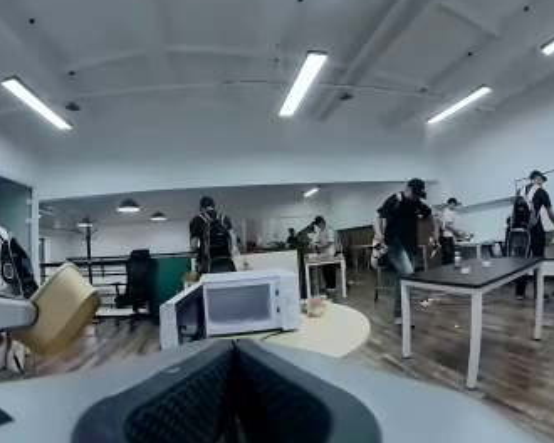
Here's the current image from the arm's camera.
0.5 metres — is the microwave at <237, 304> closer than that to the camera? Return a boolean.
false
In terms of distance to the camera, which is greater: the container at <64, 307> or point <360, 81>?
point <360, 81>
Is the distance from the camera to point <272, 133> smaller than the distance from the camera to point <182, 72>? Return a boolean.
false
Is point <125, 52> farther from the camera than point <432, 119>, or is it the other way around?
point <432, 119>
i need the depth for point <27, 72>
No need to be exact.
2.2 metres
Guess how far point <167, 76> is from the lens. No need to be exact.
3.4 metres
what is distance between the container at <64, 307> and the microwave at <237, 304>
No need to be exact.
1.0 metres
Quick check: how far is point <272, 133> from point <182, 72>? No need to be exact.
2.0 metres
